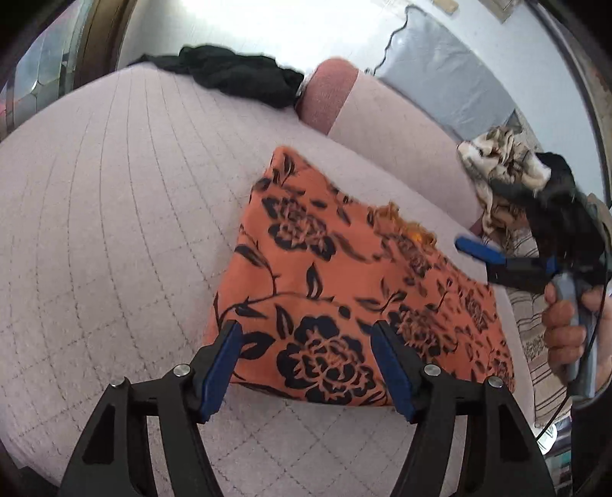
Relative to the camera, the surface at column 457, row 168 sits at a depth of 604mm.
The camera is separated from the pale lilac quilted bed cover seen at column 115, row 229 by 150mm.
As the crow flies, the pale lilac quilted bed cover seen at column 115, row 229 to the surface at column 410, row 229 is 400mm.
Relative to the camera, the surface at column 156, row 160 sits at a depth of 216mm.
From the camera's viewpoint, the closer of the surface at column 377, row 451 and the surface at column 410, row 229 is the surface at column 377, row 451.
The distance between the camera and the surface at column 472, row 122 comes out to 584mm.
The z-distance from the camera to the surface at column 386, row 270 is 247mm.
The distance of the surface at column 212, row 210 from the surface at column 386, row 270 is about 193mm.
